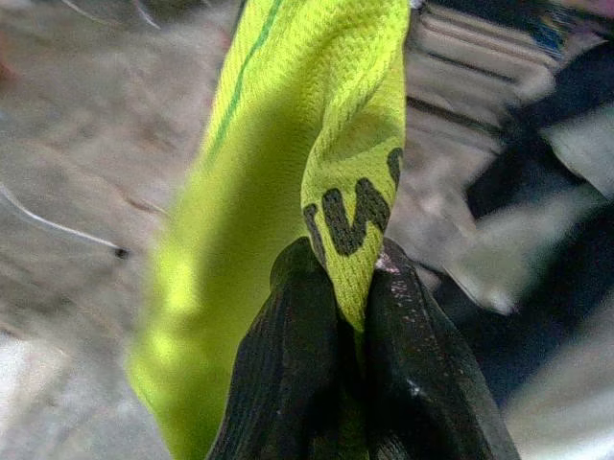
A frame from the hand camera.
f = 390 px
Input: How far apart are pixel (24, 244) and pixel (35, 317) in real space, point to point? [centimetres]
Output: 18.4 centimetres
Input: How far from the camera would you say pixel (341, 155) is? [centimetres]
Output: 7.0 centimetres
Input: How far do you reckon pixel (36, 413) is from pixel (341, 155)? [centimetres]
Output: 81.4 centimetres
Input: What's the 3D distance pixel (380, 61) to pixel (73, 403)? [centimetres]
Output: 80.9 centimetres
